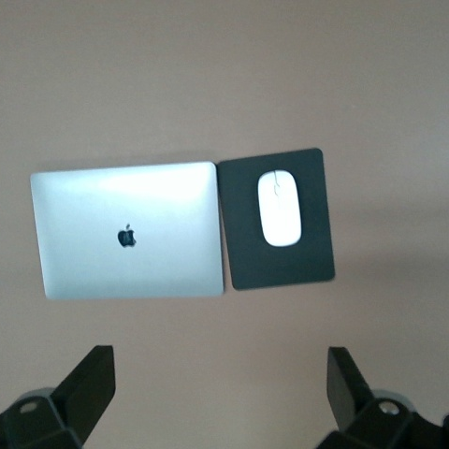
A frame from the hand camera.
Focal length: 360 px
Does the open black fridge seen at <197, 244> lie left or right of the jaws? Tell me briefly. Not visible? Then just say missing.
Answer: missing
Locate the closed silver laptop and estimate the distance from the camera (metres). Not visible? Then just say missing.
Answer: <128, 231>, 0.576 metres
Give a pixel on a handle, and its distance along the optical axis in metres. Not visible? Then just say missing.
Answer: missing
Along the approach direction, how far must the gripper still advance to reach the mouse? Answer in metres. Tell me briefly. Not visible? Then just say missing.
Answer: 0.394 metres forward.
